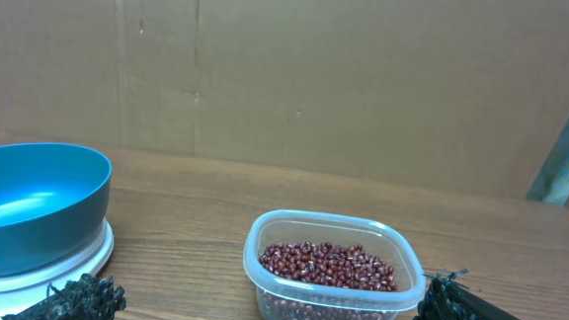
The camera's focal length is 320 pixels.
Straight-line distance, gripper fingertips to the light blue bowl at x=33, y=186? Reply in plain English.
About 14.9 inches straight-line.
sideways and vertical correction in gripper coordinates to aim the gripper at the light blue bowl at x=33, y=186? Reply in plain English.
You'd move 10.7 inches to the left and 3.5 inches down.
